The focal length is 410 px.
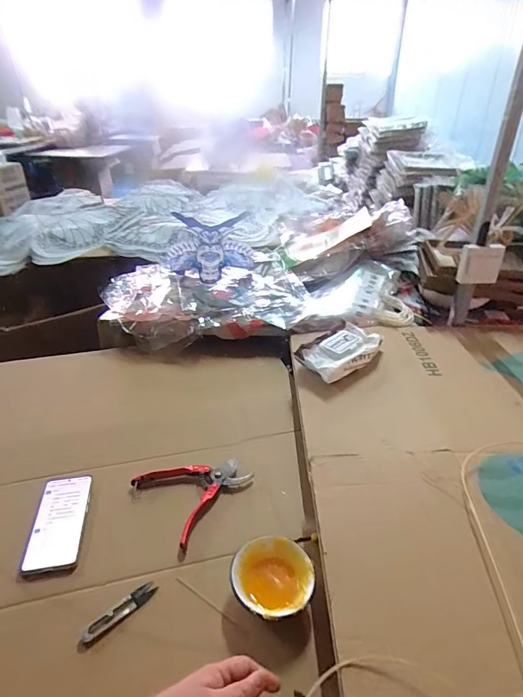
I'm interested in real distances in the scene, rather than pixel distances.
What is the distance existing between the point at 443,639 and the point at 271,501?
31.5 cm

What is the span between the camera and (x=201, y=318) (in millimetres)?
1065

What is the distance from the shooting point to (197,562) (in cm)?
59.9

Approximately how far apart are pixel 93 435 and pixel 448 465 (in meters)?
0.68

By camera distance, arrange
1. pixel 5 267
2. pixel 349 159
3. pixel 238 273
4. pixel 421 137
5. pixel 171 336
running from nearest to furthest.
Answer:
pixel 171 336, pixel 238 273, pixel 5 267, pixel 421 137, pixel 349 159

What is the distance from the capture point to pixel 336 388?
852 millimetres

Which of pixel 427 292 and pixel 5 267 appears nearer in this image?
pixel 427 292

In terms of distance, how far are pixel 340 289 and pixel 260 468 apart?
62.5 cm

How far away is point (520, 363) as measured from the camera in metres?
0.94

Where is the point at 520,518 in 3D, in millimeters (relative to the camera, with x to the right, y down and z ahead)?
(376, 248, 594)

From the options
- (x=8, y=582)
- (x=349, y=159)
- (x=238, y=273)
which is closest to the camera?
(x=8, y=582)

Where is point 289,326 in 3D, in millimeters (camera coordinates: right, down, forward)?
(75, -58, 1078)

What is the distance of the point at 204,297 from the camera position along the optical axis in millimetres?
1145

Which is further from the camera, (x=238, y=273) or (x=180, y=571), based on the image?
(x=238, y=273)

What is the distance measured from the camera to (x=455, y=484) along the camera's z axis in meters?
0.61

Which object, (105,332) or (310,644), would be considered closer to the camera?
(310,644)

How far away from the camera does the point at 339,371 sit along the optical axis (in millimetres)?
860

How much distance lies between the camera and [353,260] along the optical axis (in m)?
1.27

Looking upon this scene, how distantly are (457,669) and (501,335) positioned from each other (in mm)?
878

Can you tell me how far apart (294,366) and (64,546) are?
0.55m

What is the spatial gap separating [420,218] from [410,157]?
0.50 meters

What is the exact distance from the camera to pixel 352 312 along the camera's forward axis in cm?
110.0

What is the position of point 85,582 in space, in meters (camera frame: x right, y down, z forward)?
(-0.243, 0.324, 0.564)
